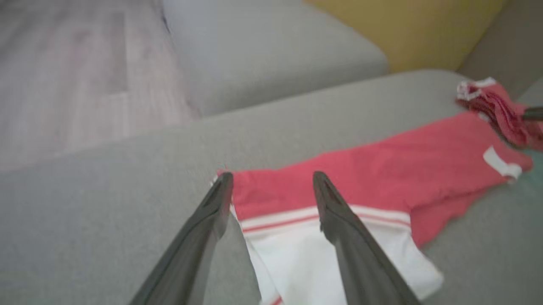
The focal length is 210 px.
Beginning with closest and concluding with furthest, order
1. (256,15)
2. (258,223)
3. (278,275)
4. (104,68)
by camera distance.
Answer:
(278,275) → (258,223) → (256,15) → (104,68)

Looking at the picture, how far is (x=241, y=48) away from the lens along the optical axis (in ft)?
1.708

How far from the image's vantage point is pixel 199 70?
0.559 metres

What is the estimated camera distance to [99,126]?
795mm

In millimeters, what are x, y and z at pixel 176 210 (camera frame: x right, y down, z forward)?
(-99, 51, 214)

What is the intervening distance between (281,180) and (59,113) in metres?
1.097

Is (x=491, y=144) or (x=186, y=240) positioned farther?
(x=491, y=144)

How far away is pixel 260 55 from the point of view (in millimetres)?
506

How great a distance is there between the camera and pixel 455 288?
0.609 feet

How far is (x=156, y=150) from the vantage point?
276 millimetres

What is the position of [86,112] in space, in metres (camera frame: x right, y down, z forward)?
(-0.768, -0.203, 0.834)

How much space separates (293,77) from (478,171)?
15.43 inches

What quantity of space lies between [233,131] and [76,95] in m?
1.039

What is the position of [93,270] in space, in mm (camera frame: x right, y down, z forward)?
(-156, 96, 174)

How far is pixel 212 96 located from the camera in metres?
0.513

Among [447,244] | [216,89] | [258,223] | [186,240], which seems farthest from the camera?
[216,89]

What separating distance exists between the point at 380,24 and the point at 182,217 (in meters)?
0.829

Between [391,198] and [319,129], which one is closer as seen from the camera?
[391,198]

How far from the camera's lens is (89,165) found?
25.5 cm

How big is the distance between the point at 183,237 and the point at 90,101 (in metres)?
1.150

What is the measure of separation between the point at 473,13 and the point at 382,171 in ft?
2.227

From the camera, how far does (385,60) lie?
0.633 meters

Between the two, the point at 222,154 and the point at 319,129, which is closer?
the point at 222,154
